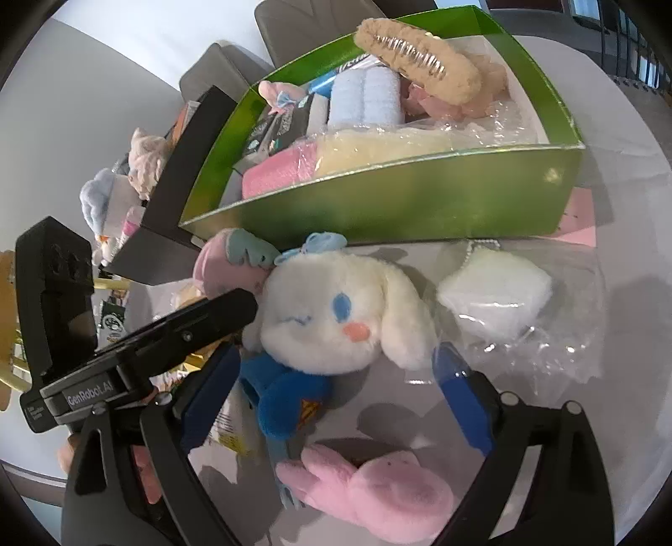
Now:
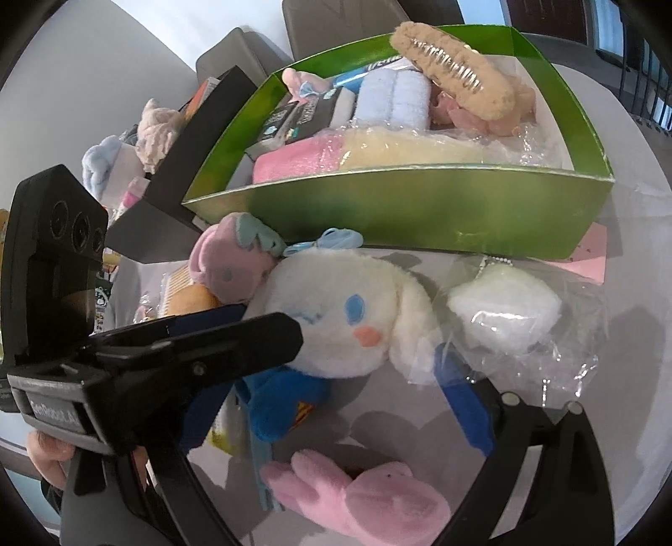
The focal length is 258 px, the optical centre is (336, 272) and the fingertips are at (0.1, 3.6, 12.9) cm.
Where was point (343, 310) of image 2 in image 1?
[331, 310]
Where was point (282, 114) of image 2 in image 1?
[263, 127]
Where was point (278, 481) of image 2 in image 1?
[292, 477]
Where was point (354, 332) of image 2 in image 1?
[343, 329]
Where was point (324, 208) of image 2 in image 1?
[308, 215]
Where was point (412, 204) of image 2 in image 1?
[384, 200]
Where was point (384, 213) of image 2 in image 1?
[361, 212]
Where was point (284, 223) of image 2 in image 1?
[275, 233]
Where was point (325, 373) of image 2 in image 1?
[323, 370]
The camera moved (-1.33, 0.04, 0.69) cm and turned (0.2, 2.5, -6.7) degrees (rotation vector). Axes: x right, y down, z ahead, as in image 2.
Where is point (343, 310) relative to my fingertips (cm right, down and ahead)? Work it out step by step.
In image 1: (331, 310)
Lens distortion: small
Corrected for the turn = (331, 310) rotated by (-0.2, -2.5, 6.7) degrees = (315, 309)
Shift in x = 315 - 343 = -28 px
Pixels from centre = 315 - 336 = -21 px
Depth = (focal length × move right - pixels from centre × move ahead) / shift = (258 × (-1.33) - (-21) × 0.69) / (-28) = (-343.14 - (-14.49)) / (-28) = -328.65 / (-28) = 11.7 cm
Right of the camera = (x - centre x) × depth / focal length = (343 - 336) × 11.7 / 258 = 0.3 cm
Down from the camera = (y - centre y) × depth / focal length = (310 - 272) × 11.7 / 258 = 1.7 cm
Offset = (right, down, depth) - fingertips = (0.3, 1.7, 11.7) - (0.1, 3.6, 12.9) = (0.2, -1.9, -1.2) cm
Between the fingers? no
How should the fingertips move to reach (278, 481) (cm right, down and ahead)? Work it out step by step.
In image 1: (292, 477)
Lens distortion: too large to triangulate
Depth ≈ 11.1 cm
Right of the camera ≈ -3.4 cm
Down from the camera ≈ 12.3 cm
Offset = (right, down, depth) - fingertips = (-3.4, 12.3, 11.1) - (0.1, 3.6, 12.9) = (-3.5, 8.7, -1.8) cm
Between the fingers? no
